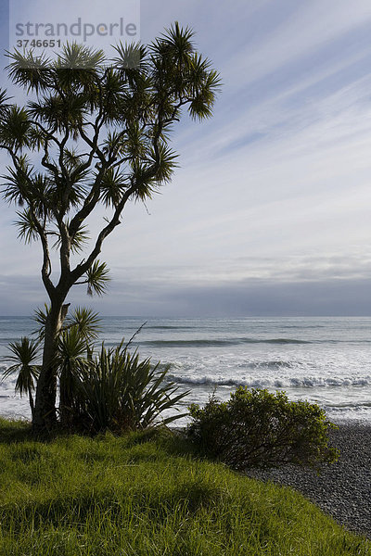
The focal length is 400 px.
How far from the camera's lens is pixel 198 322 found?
54969 mm

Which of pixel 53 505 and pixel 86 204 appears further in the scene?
pixel 86 204

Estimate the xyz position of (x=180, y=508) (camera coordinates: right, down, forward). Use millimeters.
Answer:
(-34, 1518, 2660)

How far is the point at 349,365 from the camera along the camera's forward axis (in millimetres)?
18656

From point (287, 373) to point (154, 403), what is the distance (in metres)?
12.0

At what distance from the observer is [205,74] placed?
7223mm

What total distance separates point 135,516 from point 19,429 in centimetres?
478

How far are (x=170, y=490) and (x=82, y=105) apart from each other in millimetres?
6421

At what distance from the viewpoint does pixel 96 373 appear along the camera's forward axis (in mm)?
5938

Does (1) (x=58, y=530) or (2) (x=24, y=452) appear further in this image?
(2) (x=24, y=452)

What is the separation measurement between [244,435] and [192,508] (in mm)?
2048

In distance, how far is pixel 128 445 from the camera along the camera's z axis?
15.1ft

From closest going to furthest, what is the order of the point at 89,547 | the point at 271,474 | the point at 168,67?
the point at 89,547, the point at 271,474, the point at 168,67

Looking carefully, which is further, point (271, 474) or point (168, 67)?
point (168, 67)

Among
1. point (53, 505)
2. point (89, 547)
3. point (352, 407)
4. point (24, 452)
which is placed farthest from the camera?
point (352, 407)

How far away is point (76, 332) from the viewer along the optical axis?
652 centimetres

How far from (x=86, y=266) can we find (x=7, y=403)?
6269 millimetres

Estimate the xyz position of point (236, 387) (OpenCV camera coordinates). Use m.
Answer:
(1.68, 3.66, 13.43)

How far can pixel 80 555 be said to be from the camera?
2.05 metres

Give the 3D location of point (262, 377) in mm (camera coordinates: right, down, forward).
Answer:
(3010, 3922, 15883)

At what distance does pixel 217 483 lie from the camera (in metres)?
3.11

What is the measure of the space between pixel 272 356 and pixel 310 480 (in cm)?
1759

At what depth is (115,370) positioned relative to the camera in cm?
598
